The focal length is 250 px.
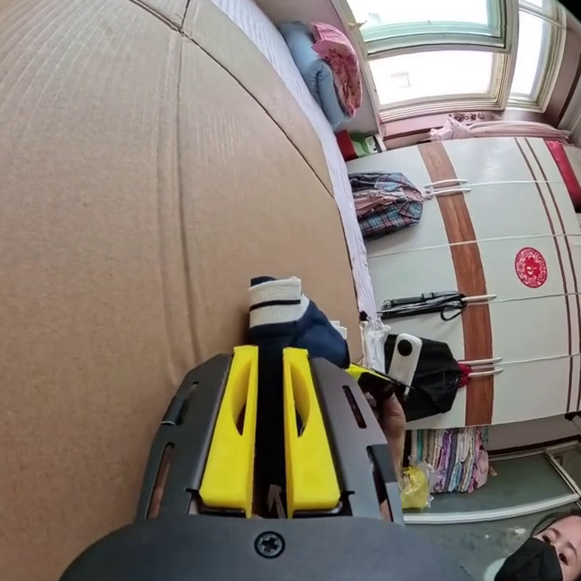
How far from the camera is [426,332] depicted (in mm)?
2213

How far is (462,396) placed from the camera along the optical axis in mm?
1968

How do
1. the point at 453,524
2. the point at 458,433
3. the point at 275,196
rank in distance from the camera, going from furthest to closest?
1. the point at 458,433
2. the point at 453,524
3. the point at 275,196

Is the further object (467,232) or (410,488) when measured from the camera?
(467,232)

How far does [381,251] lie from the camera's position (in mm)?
2520

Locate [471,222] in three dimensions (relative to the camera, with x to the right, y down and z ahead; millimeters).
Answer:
(1812, -774, 2209)

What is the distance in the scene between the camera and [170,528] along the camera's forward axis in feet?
0.117

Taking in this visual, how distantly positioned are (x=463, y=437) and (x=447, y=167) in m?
2.773

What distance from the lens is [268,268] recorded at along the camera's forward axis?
0.337 meters

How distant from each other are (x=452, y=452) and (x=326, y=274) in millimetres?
2631

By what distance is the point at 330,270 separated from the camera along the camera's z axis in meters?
0.637

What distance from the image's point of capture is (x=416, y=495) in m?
1.680

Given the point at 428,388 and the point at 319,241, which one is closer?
the point at 319,241

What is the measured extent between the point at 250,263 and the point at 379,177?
8.487 feet

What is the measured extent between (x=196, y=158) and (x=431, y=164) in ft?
9.887

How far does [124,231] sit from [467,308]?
2653mm

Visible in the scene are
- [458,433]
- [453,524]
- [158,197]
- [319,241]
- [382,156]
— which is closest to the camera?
[158,197]

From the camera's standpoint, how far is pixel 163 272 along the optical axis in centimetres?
17.5

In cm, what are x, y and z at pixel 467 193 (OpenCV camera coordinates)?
(182.9, -109.8, 225.8)

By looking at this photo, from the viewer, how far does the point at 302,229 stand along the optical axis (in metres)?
0.508

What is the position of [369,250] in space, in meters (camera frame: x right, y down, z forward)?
(0.806, -0.421, 2.560)

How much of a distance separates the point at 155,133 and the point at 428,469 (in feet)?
9.543

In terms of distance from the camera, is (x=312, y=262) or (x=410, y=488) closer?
(x=312, y=262)
